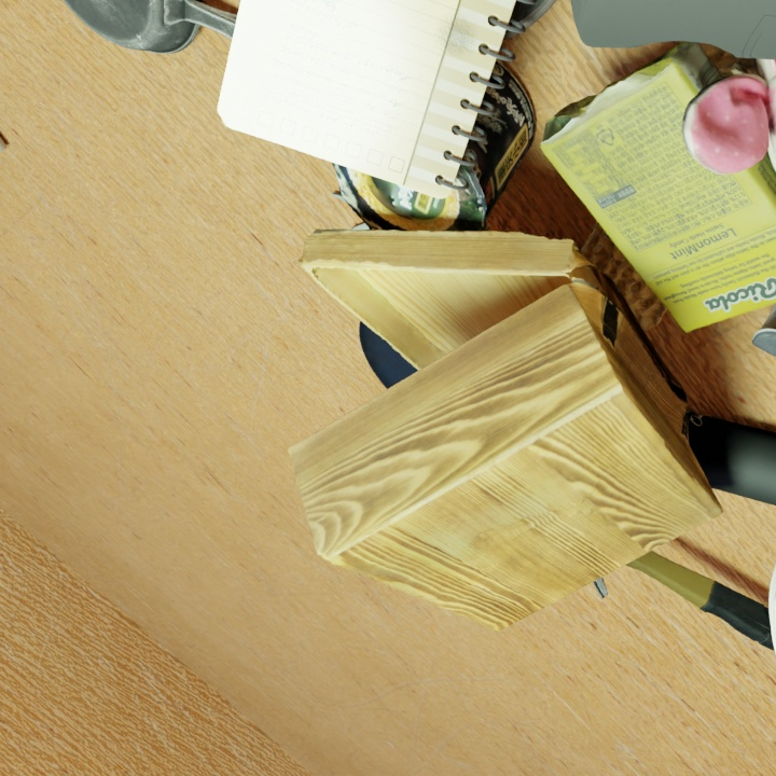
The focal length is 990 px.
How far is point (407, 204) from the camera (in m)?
0.69
